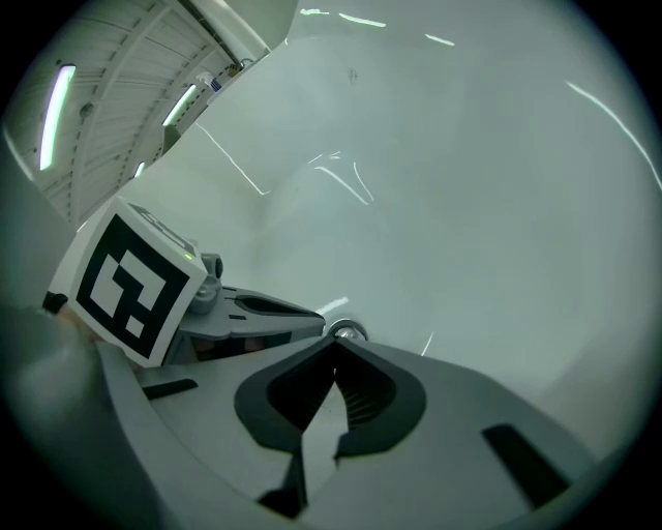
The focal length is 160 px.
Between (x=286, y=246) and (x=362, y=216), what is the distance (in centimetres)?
21.5

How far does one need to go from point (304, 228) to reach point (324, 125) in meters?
0.399

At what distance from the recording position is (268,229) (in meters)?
0.496

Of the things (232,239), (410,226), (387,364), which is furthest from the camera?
(232,239)

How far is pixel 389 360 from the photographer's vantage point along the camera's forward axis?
6.4cm

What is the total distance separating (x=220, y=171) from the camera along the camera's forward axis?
0.511 metres

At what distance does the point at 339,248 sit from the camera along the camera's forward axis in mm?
314

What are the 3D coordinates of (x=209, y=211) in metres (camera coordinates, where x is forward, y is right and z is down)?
(0.411, -0.392, -0.163)

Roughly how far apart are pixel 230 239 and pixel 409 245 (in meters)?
0.476

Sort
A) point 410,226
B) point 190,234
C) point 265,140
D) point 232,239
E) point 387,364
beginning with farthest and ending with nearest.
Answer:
point 265,140 → point 232,239 → point 190,234 → point 410,226 → point 387,364

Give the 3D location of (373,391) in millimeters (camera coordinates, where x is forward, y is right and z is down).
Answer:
(61, 19, 61)

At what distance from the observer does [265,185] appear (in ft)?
2.019

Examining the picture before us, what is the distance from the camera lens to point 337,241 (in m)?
0.324

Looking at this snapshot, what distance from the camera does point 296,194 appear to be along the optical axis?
1.705ft

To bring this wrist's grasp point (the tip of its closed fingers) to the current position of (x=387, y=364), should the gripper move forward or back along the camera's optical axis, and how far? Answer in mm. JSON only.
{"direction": "back", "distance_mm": 45}

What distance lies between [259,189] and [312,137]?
0.317 m

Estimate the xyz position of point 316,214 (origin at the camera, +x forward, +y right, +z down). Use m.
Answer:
(0.404, -0.044, -0.128)

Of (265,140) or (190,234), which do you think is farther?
(265,140)

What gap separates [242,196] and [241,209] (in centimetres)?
8.0

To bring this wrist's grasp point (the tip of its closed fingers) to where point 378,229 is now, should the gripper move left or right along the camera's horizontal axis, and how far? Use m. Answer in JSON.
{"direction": "right", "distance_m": 0.090}

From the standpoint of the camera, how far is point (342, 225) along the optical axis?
333mm

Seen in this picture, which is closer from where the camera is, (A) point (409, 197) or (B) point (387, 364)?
(B) point (387, 364)

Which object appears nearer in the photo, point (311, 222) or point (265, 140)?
point (311, 222)

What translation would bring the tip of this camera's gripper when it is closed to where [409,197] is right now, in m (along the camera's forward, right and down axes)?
(0.145, 0.143, -0.170)

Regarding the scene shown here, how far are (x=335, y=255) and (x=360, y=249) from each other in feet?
0.174

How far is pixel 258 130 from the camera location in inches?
20.89

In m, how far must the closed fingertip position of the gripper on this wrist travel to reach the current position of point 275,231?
0.429
